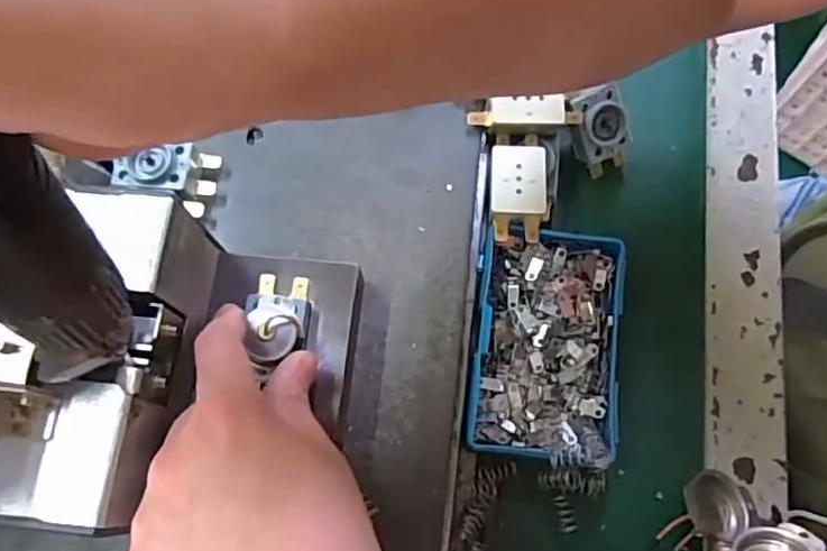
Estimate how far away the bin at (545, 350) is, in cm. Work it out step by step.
Edges: (552, 230), (536, 460)
True size ≈ 11.6 cm
Size in the image = √((552 − 536)² + (460 − 230)²) = 231 px
Focal length ≈ 670 px
Distance = focal length × true size ÷ size in the image = 670 × 11.6 ÷ 231 = 33.6 cm
